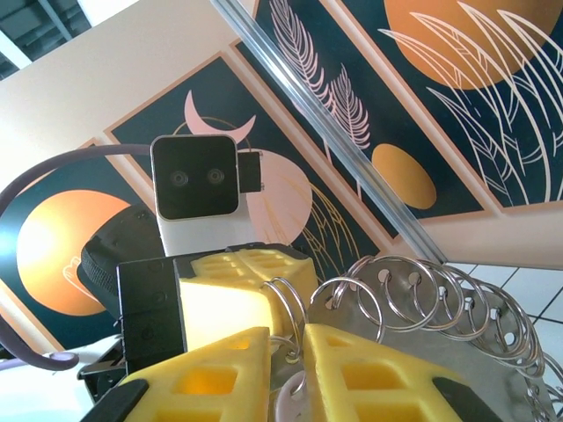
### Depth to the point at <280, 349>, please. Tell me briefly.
I'd say 3.9 inches.

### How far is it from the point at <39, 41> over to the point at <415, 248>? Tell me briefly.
~106.5 inches

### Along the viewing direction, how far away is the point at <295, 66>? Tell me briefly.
31.7 inches or so.

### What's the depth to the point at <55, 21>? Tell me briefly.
87.5 inches from the camera.

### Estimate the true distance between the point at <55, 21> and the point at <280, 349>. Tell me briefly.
roughly 113.3 inches

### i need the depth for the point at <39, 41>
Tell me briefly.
Its depth is about 89.9 inches.

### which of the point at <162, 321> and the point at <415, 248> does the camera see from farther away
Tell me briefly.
the point at <415, 248>

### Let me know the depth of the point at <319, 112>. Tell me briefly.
It's 32.6 inches away.

